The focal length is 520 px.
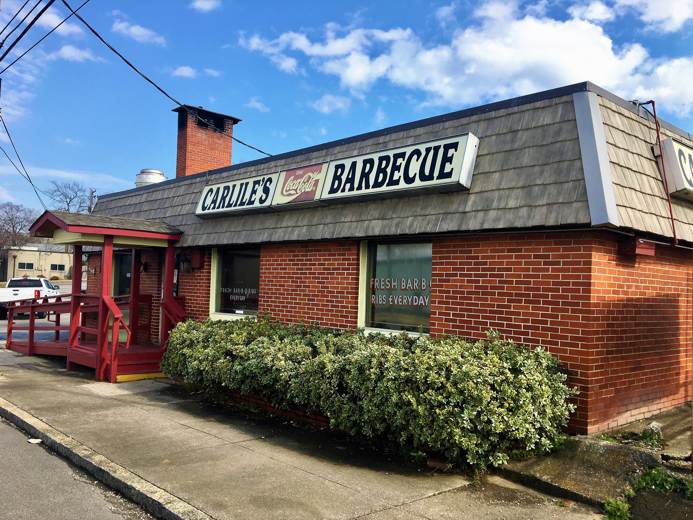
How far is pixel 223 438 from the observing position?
603cm

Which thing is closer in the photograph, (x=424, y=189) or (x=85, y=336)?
(x=424, y=189)

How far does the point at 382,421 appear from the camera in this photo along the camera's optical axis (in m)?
5.25

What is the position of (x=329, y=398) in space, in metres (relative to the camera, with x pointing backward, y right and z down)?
(-5.78, -0.19, 1.55)

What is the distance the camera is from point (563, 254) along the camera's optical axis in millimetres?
5418

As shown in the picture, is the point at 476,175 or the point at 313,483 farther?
the point at 476,175

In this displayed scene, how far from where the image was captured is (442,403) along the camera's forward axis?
4.82m

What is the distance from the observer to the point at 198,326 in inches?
346

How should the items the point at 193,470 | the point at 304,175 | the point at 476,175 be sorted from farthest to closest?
the point at 304,175 → the point at 476,175 → the point at 193,470

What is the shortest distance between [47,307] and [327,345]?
8054 millimetres

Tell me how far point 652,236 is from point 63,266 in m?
68.3

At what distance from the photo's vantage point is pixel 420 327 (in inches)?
246

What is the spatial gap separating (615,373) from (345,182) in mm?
4268

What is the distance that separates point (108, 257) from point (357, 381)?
6.10 m

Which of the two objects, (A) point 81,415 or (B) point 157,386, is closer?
(A) point 81,415

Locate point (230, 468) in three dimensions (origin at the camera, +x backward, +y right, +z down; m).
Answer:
(-4.98, -1.12, 2.02)

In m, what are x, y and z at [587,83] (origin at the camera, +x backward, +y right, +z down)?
(-5.59, 2.62, -1.91)

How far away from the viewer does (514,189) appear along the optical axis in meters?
5.75

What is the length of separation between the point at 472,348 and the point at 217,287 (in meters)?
6.27

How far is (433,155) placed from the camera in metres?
6.51

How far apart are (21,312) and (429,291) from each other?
16.7 m

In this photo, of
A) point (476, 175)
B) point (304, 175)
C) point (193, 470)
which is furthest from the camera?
point (304, 175)

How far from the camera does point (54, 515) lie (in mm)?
4125
